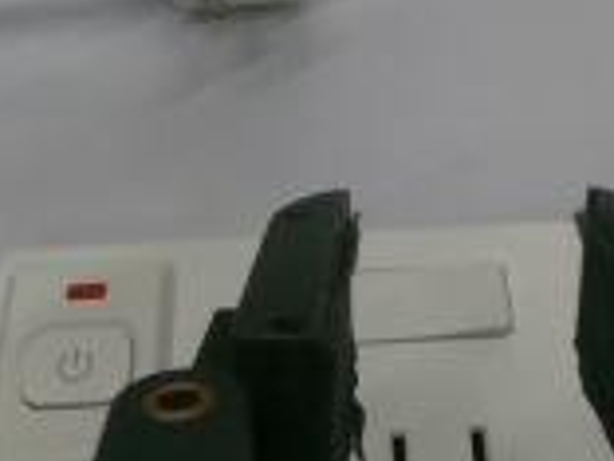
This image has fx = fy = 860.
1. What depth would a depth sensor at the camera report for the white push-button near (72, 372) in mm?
144
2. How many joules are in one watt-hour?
One watt-hour is 3600 joules.
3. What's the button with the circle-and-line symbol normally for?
It's normally used to switch power on and off.
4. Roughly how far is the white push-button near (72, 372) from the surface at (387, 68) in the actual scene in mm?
108
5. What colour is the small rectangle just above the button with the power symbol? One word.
Red
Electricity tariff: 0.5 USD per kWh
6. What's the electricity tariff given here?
The tariff is 0.5 USD per kWh.
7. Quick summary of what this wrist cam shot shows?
A dark gripper is over a white power strip with a power button and socket slots, on a pale surface.
